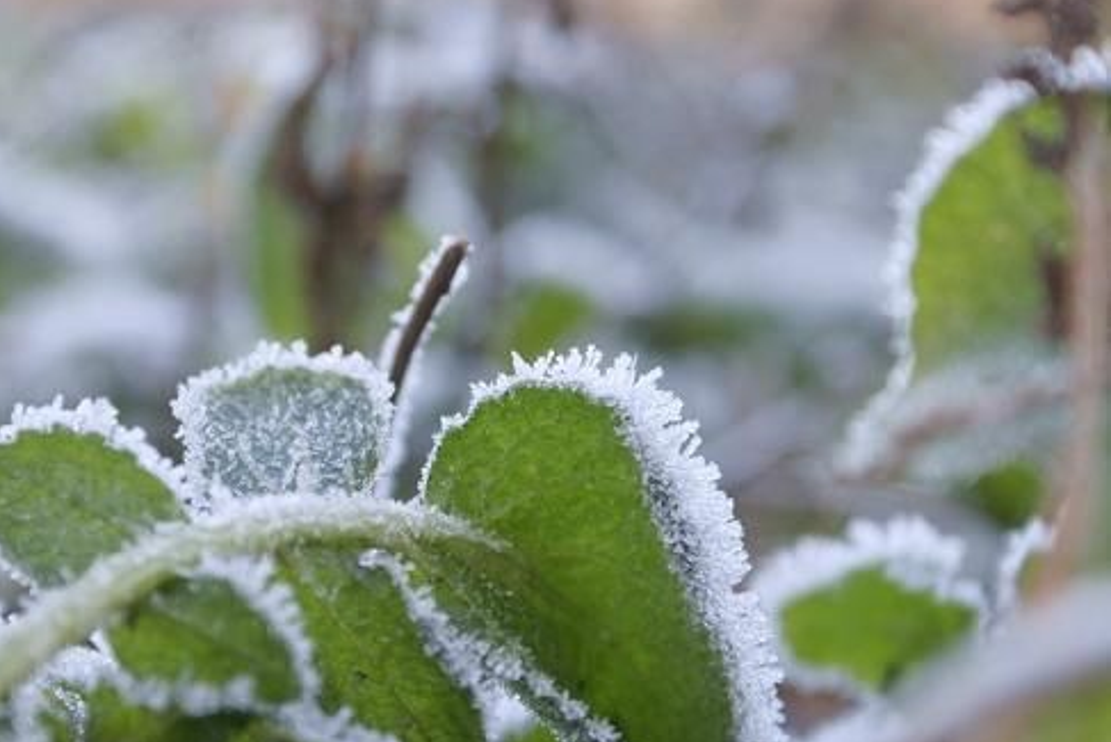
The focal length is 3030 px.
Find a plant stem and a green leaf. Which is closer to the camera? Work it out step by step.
Plant stem: at (1082, 341), depth ≈ 18.5 cm
Green leaf: at (605, 578), depth ≈ 14.7 cm
Depths: 14.7 < 18.5
Closer to the camera: green leaf
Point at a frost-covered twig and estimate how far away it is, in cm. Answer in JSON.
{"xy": [425, 309], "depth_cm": 16.4}
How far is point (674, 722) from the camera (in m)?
0.146
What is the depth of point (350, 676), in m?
0.148
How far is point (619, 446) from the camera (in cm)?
14.7
